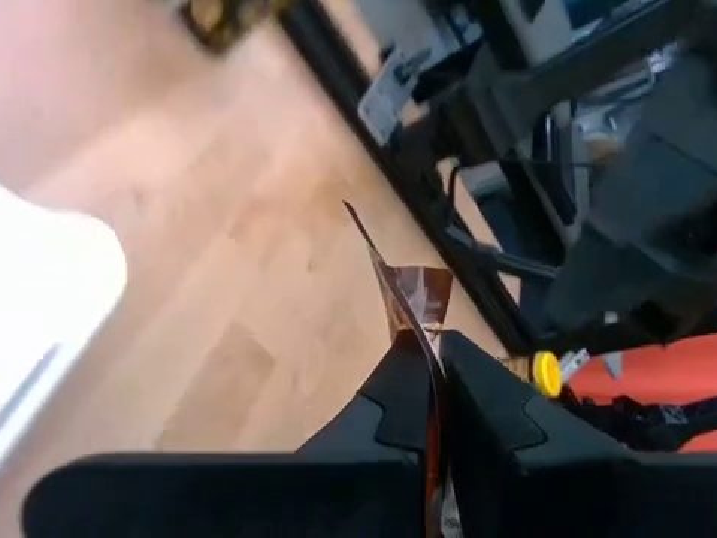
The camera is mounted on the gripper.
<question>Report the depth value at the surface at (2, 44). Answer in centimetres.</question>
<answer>28 cm</answer>
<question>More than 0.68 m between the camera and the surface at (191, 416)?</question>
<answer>No</answer>
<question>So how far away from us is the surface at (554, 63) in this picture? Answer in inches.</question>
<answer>18 in</answer>
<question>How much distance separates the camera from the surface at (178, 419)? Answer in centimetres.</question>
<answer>30 cm</answer>
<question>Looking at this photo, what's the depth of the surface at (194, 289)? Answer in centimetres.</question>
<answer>33 cm</answer>
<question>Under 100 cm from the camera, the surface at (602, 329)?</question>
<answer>Yes</answer>
